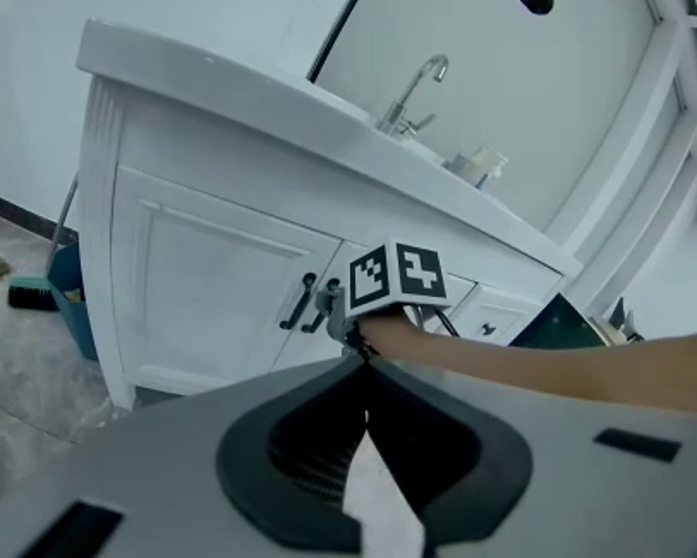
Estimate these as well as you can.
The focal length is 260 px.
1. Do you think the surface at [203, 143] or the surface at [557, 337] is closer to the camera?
the surface at [203, 143]
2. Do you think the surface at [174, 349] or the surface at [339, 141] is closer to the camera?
the surface at [339, 141]
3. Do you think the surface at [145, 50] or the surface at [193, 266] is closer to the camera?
the surface at [145, 50]
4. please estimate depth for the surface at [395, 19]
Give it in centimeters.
55.4 cm
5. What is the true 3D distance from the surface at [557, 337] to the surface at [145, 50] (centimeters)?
117.3 cm
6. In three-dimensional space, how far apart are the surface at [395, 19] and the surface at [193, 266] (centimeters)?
89.5 cm
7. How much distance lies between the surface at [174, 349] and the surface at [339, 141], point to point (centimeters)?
44.7 cm
